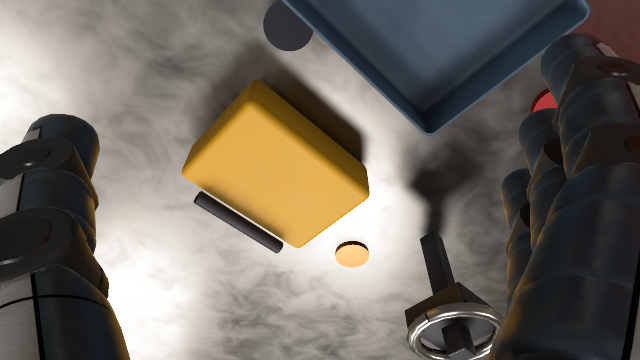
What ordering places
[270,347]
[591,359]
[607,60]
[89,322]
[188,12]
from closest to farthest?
[591,359]
[89,322]
[607,60]
[188,12]
[270,347]

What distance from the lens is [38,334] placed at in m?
0.069

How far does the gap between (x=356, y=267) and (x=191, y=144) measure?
311mm

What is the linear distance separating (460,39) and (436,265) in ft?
0.943

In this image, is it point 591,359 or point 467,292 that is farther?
point 467,292

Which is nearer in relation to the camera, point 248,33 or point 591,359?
point 591,359

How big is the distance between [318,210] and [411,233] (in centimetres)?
17.6

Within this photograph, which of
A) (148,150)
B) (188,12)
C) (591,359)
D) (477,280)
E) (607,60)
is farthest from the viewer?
(477,280)

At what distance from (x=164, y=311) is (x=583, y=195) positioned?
30.34 inches

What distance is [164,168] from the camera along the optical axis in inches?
21.33

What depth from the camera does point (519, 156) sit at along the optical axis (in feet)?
1.728

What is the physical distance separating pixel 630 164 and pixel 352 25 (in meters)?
0.388

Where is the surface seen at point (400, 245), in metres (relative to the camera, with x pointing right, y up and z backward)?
(0.118, -0.096, -0.628)

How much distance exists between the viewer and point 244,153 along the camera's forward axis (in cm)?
45.3

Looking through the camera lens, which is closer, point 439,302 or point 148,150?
point 439,302

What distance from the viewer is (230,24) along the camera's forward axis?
428 mm

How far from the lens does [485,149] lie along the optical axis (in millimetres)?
520

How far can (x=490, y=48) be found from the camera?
437 millimetres

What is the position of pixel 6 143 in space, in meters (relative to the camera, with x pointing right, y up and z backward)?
(-0.381, 0.044, -0.520)

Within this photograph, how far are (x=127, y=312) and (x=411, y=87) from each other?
60.7 cm

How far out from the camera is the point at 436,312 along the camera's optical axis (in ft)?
1.531

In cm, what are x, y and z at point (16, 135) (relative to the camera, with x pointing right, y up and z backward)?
(-36.4, 5.3, -51.2)

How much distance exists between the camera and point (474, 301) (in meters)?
0.487
